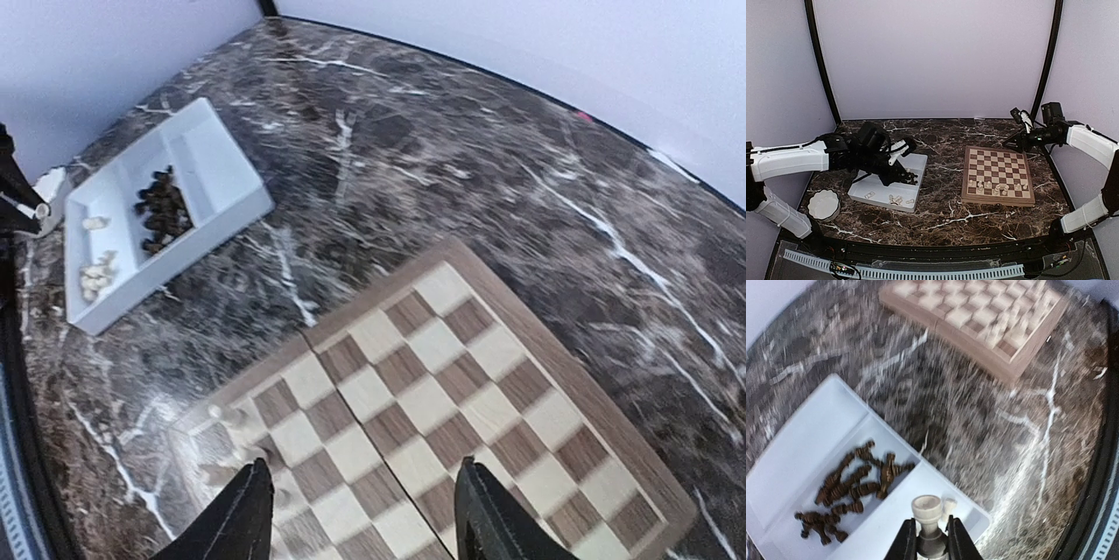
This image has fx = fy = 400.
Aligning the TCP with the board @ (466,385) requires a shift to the right.
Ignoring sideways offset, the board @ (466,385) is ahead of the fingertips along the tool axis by 13.7 cm.
